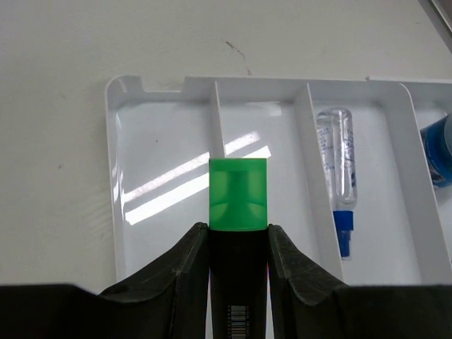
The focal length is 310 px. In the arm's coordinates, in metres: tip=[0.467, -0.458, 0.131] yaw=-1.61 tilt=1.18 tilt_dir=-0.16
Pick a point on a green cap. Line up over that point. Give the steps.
Green cap: at (238, 196)
Going straight down, the gripper lands at: (241, 230)
Offset right in the image: about -0.006 m
Offset up in the image: about 0.011 m
Image right, in the arm's axes = (cos(yaw), sin(yaw)) = (cos(-1.61), sin(-1.61)) = (-0.039, -0.999)
Image up, in the arm's axes = (-sin(yaw), cos(yaw)) = (0.999, -0.039)
Move = offset right * image right + offset up * image up = -0.006 * (-0.039, -0.999) + 0.011 * (0.999, -0.039) = (0.011, 0.006) m
New position = tip + move = (0.467, -0.458) + (0.011, 0.006) = (0.478, -0.452) m
Distance to move = sqrt(0.011^2 + 0.006^2) = 0.013 m
Lined up already (within 0.02 m)? 0.013 < 0.02, so yes
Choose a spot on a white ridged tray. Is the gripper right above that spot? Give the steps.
White ridged tray: at (164, 184)
Going straight down, the gripper lands at: (241, 230)
Offset right in the image: about -0.037 m
Offset up in the image: about 0.051 m
Image right, in the arm's axes = (cos(yaw), sin(yaw)) = (cos(-1.61), sin(-1.61)) = (-0.039, -0.999)
Image up, in the arm's axes = (-sin(yaw), cos(yaw)) = (0.999, -0.039)
Move = offset right * image right + offset up * image up = -0.037 * (-0.039, -0.999) + 0.051 * (0.999, -0.039) = (0.052, 0.035) m
New position = tip + move = (0.467, -0.458) + (0.052, 0.035) = (0.519, -0.423) m
Distance to move = sqrt(0.052^2 + 0.035^2) = 0.063 m
Lined up (within 0.02 m)? 0.063 >= 0.02, so no
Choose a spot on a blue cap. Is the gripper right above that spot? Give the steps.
Blue cap: at (343, 221)
Going straight down, the gripper lands at: (241, 230)
Offset right in the image: about 0.104 m
Offset up in the image: about 0.024 m
Image right, in the arm's axes = (cos(yaw), sin(yaw)) = (cos(-1.61), sin(-1.61)) = (-0.039, -0.999)
Image up, in the arm's axes = (-sin(yaw), cos(yaw)) = (0.999, -0.039)
Move = offset right * image right + offset up * image up = 0.104 * (-0.039, -0.999) + 0.024 * (0.999, -0.039) = (0.020, -0.105) m
New position = tip + move = (0.467, -0.458) + (0.020, -0.105) = (0.487, -0.563) m
Distance to move = sqrt(0.020^2 + (-0.105)^2) = 0.107 m
Lined up (within 0.02 m)? 0.107 >= 0.02, so no
